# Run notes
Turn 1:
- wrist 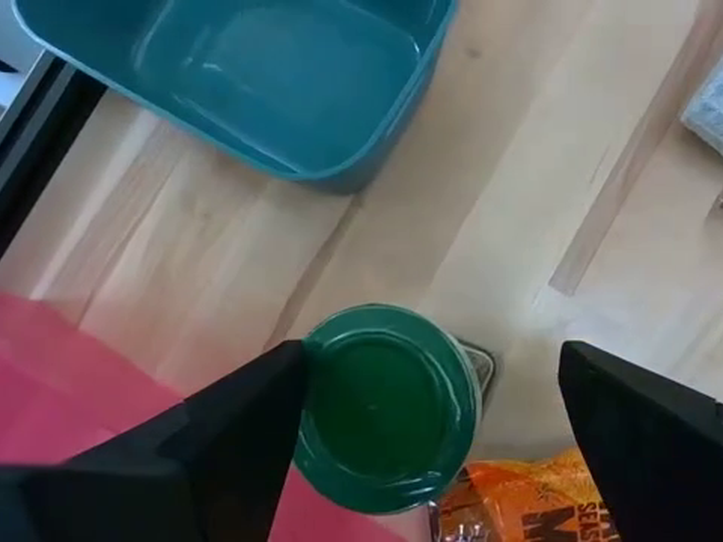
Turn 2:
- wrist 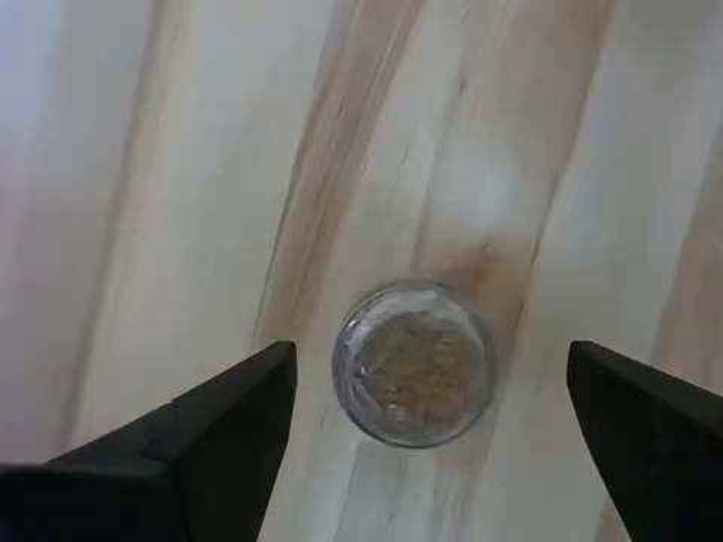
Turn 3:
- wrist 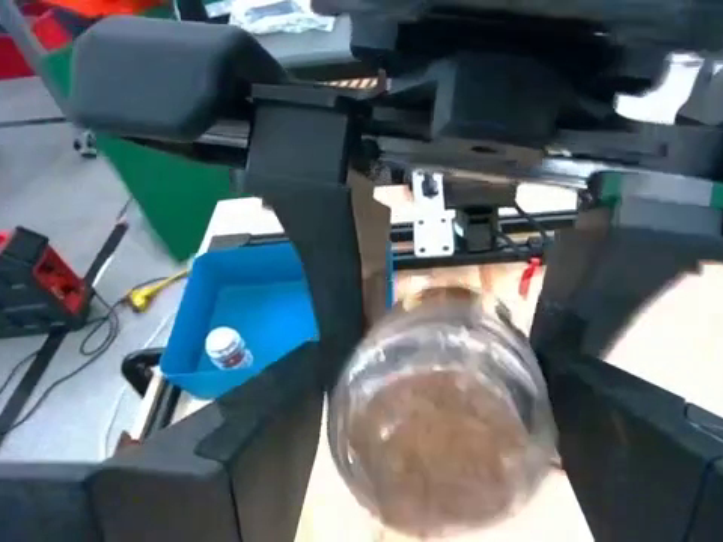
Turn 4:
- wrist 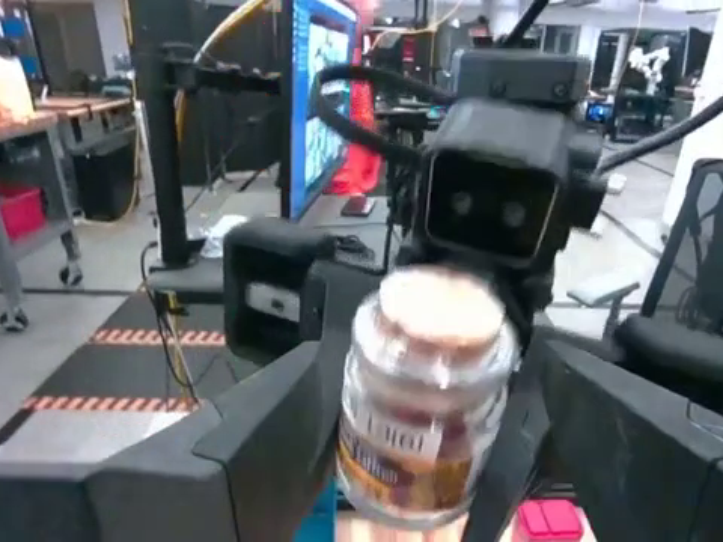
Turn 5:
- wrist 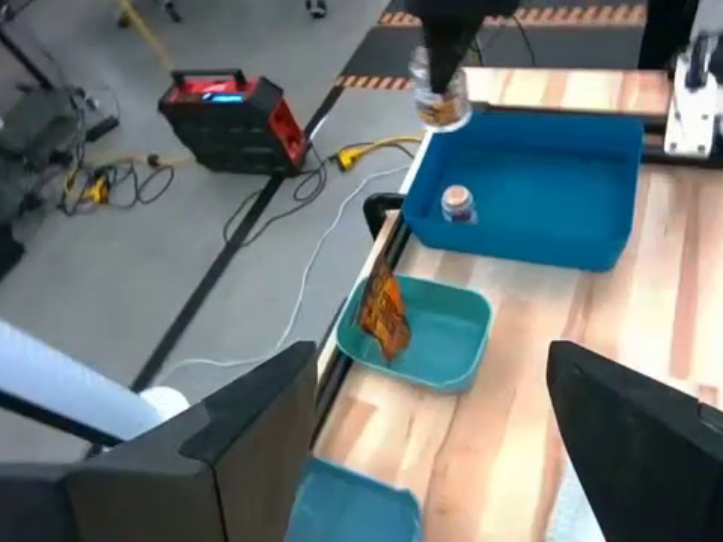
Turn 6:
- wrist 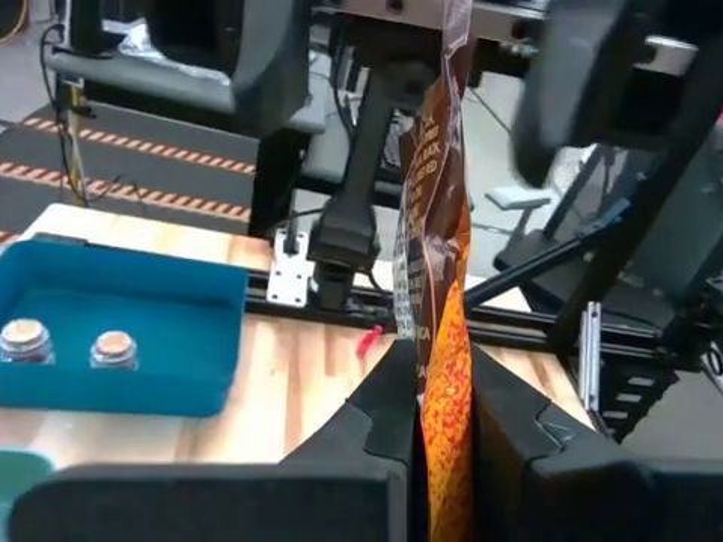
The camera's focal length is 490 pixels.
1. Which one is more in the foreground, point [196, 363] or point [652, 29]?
point [652, 29]
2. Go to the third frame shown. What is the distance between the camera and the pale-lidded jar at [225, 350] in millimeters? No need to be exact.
542 mm
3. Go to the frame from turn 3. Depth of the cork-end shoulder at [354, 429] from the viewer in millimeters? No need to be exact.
86 mm
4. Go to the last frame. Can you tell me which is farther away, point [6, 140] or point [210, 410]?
point [6, 140]
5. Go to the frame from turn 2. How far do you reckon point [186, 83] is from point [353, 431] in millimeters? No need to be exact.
130 mm
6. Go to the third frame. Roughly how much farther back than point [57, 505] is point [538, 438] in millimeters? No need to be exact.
49 mm
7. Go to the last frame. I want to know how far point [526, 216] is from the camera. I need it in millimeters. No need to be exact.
1694 mm
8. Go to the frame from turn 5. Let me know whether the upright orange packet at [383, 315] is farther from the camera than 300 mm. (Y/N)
Y
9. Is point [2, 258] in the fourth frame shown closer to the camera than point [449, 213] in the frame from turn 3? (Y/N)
N
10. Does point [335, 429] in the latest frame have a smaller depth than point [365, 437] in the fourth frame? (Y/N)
Y
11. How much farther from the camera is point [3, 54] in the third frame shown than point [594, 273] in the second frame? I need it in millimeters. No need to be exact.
2454 mm
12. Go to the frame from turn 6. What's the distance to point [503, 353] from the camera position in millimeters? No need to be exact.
715 mm
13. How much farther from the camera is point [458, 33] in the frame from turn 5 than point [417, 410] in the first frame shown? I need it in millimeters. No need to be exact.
210 mm
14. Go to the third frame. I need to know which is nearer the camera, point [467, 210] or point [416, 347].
point [416, 347]
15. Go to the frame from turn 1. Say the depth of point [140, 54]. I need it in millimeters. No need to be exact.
235 mm
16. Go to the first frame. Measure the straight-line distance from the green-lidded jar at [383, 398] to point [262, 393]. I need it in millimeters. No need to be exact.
32 mm
